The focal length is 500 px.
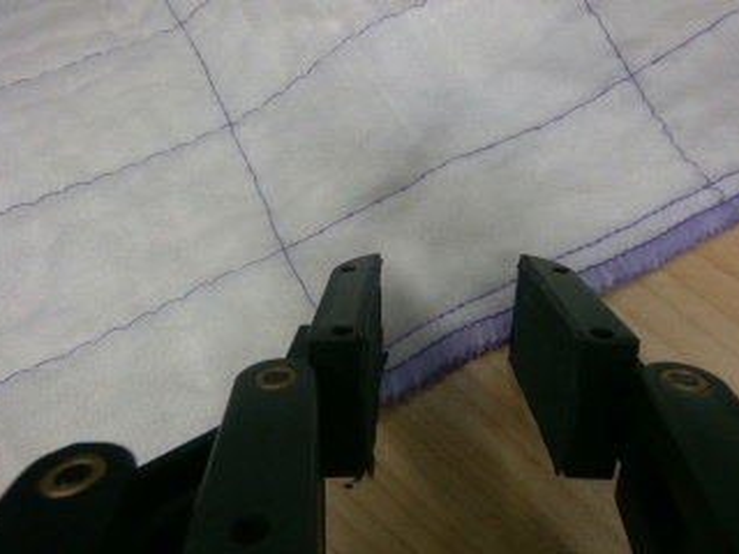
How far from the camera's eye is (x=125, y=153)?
14.7 centimetres

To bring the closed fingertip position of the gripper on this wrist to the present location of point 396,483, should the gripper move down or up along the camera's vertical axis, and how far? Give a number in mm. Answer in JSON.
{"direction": "down", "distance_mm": 33}

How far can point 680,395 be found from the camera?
0.063m

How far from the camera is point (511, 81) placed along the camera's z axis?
13.8 centimetres

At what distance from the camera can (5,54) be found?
0.168m

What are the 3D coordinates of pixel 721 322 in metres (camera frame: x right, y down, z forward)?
(0.079, 0.010, 0.108)

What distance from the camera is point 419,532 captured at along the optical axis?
0.097m

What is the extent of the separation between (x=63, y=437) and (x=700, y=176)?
16.1cm

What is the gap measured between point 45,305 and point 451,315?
0.326 ft

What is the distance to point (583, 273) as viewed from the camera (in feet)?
0.372

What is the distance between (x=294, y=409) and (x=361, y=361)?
0.044 ft

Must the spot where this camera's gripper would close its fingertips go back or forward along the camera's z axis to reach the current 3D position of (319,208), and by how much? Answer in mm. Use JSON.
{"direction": "forward", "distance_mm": 19}

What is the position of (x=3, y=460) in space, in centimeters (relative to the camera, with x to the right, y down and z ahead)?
(-7.4, 3.7, 10.6)

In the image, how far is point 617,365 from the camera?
69 millimetres

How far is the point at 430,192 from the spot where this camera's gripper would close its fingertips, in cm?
3.6

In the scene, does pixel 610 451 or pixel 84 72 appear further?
pixel 84 72

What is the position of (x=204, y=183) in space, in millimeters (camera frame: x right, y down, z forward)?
(-45, -26, 139)

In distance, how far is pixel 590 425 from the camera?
0.234 feet

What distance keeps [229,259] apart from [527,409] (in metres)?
0.080

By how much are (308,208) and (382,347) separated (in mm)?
52

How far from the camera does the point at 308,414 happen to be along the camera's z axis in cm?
6.2

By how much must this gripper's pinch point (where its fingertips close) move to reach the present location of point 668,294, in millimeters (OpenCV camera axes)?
(54, -5, 0)

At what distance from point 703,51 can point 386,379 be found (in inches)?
4.99

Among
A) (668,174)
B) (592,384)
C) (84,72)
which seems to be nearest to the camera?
(592,384)

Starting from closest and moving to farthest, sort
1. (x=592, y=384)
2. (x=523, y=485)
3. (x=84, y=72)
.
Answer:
1. (x=592, y=384)
2. (x=523, y=485)
3. (x=84, y=72)

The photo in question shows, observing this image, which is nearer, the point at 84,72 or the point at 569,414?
the point at 569,414

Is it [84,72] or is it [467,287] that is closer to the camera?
[467,287]
